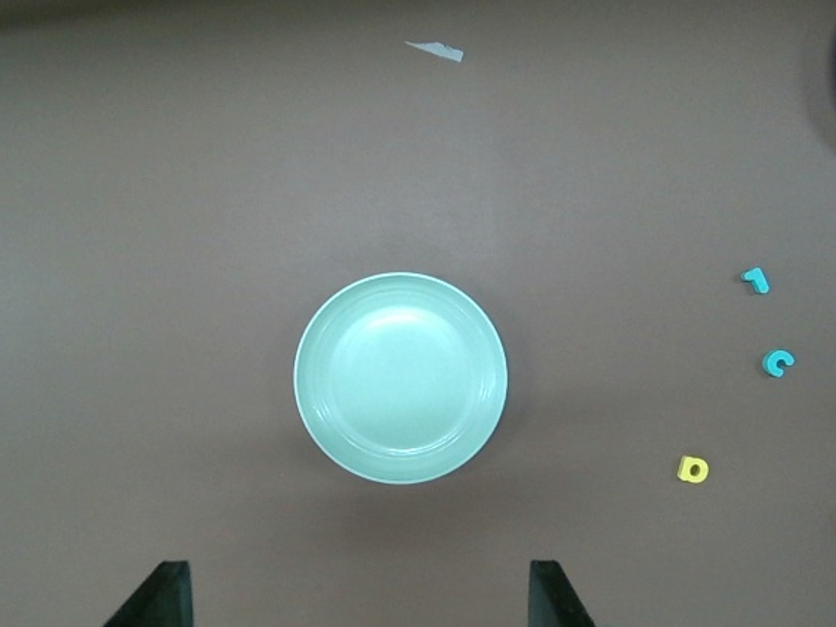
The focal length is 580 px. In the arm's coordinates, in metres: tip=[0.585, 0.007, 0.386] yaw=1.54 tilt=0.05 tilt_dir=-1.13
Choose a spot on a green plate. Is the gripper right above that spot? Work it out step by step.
Green plate: pixel (401, 376)
Where the gripper would land: (405, 377)
Gap right in the image: about -0.003 m
Gap up in the image: about 0.001 m
Image right, in the arm's axes = (cos(yaw), sin(yaw)) = (cos(1.54), sin(1.54)) = (0.031, 1.000)
Image up, in the arm's axes = (-sin(yaw), cos(yaw)) = (-1.000, 0.031)
Move = gap right * image right + gap up * image up = -0.003 * (0.031, 1.000) + 0.001 * (-1.000, 0.031) = (-0.001, -0.003) m
Goal = tip + move = (0.585, 0.007) + (-0.001, -0.003) = (0.584, 0.004) m
Length of the move = sqrt((-0.001)^2 + (-0.003)^2) = 0.003 m
Lined up (within 0.02 m)? 0.003 < 0.02, so yes
